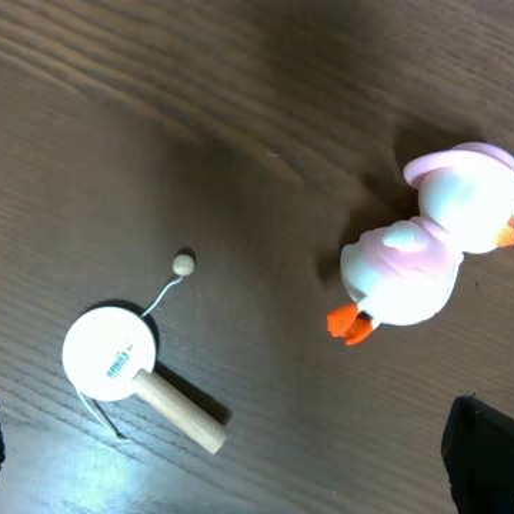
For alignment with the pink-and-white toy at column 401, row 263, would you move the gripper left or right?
Easy: right.

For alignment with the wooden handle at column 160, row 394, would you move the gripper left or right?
Easy: left.

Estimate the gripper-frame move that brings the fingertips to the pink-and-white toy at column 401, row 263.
Go 8.9 cm right, 2.7 cm down and 12.7 cm forward.

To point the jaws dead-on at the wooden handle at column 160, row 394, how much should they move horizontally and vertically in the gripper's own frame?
The sideways and vertical offset from the gripper's axis to the wooden handle at column 160, row 394 is 2.9 cm left and 10.3 cm down.

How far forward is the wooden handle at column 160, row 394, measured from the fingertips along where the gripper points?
Still 12.0 cm.

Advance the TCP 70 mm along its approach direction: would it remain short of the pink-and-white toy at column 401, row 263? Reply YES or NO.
YES

